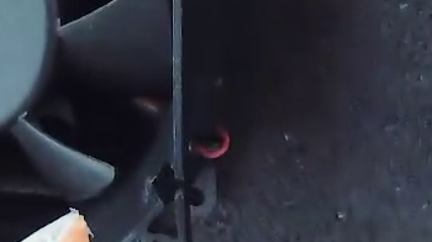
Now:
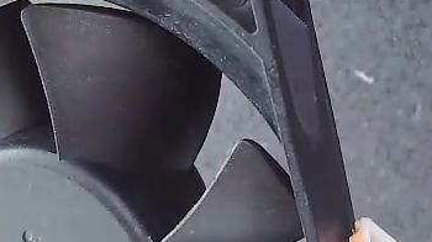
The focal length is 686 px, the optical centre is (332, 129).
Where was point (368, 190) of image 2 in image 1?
out of view
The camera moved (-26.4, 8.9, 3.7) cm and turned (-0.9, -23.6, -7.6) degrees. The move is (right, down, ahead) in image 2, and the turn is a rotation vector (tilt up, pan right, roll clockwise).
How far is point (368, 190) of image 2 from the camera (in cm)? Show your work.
Match in image 1: out of view, so can't triangulate
Estimated depth ≈ 29.1 cm
